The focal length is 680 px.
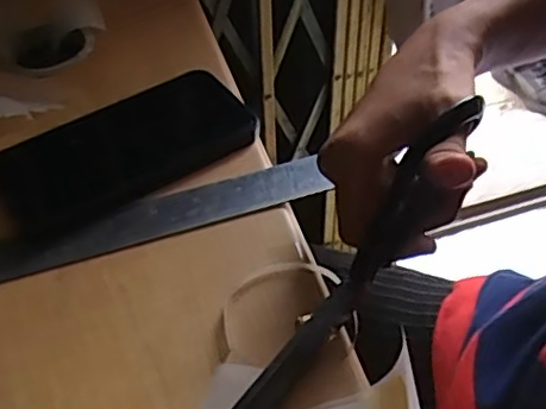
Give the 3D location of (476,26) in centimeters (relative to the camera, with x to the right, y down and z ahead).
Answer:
(10.4, -9.1, 34.6)

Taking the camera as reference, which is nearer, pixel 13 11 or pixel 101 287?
pixel 101 287

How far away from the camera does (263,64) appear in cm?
90.7

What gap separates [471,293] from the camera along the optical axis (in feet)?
1.726

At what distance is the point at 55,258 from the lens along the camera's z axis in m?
0.366

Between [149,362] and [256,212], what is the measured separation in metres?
0.106

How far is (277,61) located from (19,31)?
46.1 cm

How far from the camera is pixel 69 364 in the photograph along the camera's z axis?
321 millimetres

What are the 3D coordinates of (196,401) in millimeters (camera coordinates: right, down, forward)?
(-35, 89, 306)

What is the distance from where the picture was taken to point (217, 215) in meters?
0.382

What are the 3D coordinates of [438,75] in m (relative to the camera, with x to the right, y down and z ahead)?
(0.078, -0.061, 0.319)

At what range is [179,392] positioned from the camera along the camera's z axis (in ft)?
1.018

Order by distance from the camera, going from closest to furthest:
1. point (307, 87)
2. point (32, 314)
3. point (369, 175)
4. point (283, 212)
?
point (369, 175) → point (32, 314) → point (283, 212) → point (307, 87)

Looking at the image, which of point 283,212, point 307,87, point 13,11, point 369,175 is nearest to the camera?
point 369,175

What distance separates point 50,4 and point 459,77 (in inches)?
13.51

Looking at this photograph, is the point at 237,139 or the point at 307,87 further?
the point at 307,87

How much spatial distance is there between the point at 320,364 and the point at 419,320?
238mm

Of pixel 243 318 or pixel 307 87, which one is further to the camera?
pixel 307 87

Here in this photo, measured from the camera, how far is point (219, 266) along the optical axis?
35.9cm

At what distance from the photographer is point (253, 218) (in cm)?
38.2

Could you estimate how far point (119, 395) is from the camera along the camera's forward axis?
0.311 m

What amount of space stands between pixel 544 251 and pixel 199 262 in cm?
112.3

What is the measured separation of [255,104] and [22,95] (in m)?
0.485
